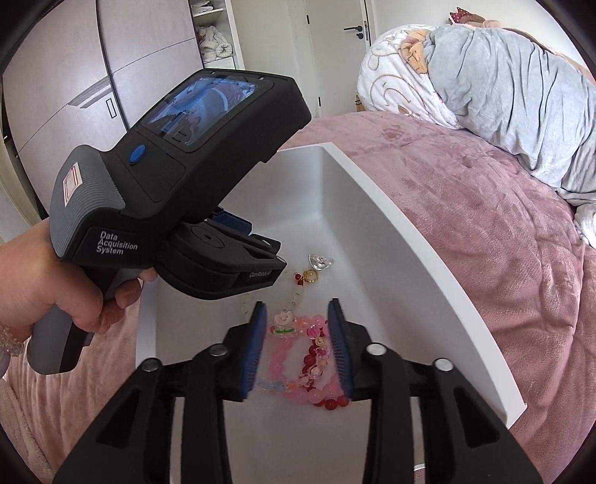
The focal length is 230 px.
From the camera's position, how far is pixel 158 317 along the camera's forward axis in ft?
0.353

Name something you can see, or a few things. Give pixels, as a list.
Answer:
- glass pendant [320,261]
- pink bed cover [502,268]
- pink bracelets [298,357]

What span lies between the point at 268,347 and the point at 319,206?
183 mm

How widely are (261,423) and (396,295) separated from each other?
0.148 meters

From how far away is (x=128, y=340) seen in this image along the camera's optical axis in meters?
0.189

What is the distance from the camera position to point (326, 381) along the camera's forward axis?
0.160 meters

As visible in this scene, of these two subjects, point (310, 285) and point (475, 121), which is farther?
point (475, 121)

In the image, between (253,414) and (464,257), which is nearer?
(253,414)

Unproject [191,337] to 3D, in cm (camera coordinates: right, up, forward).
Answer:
(-7.6, -6.5, 14.2)

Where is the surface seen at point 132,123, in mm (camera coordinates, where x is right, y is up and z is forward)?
(-1061, 797, 1017)

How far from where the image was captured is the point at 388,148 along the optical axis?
40.1 cm

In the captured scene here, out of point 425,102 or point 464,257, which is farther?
point 425,102

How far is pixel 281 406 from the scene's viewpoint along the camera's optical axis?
15.2cm

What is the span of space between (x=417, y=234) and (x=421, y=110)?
0.615 meters

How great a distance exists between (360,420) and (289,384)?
0.216ft

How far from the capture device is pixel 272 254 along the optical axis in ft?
0.473

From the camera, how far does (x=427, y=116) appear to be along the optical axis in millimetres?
517

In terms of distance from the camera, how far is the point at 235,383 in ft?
0.206
